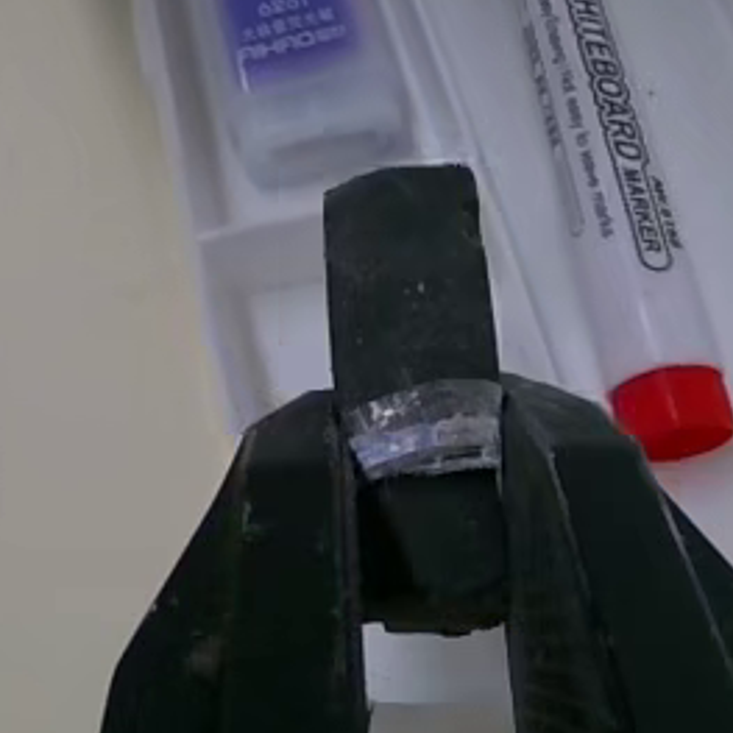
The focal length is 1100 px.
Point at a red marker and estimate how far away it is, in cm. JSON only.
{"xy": [642, 299], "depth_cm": 13.3}
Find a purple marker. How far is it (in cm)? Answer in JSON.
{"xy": [288, 29], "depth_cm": 15.7}
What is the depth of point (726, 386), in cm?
12.7
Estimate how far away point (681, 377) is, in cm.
12.7
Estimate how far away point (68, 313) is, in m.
0.15
